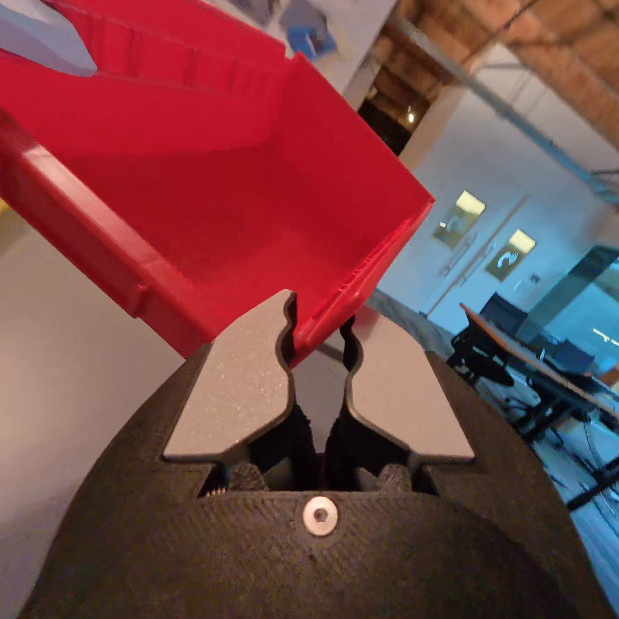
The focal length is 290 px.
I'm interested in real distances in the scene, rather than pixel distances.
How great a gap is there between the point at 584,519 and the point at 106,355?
3.269 metres

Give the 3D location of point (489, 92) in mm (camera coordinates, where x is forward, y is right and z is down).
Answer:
(3637, 2274, -2733)

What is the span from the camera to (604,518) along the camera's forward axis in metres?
2.248

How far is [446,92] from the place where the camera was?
4775mm

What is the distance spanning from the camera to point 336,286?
0.901ft

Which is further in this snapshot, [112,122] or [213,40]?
[213,40]

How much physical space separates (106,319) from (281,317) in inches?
12.80

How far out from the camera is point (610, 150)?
151.81 inches

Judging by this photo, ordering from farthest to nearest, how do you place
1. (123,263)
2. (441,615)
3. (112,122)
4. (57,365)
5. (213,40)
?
1. (57,365)
2. (213,40)
3. (112,122)
4. (123,263)
5. (441,615)

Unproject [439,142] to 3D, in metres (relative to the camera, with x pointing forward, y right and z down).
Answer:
(4.117, 1.849, -2.366)

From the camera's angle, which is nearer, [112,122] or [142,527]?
[142,527]

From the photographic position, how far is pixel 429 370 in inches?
3.30

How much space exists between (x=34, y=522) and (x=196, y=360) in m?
0.197

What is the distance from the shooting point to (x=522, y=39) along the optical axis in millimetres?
3110

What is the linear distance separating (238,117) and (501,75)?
514.0cm

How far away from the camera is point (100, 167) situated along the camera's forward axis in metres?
0.198

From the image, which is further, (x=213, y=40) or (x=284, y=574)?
(x=213, y=40)

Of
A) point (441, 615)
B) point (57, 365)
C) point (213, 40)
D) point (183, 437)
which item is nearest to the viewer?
point (441, 615)

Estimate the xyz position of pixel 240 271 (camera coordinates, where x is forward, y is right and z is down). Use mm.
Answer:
(218, -51, -28)

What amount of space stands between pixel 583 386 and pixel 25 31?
9.817ft

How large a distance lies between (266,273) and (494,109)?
17.035ft

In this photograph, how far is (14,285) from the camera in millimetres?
317

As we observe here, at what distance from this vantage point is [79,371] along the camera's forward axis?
0.904ft
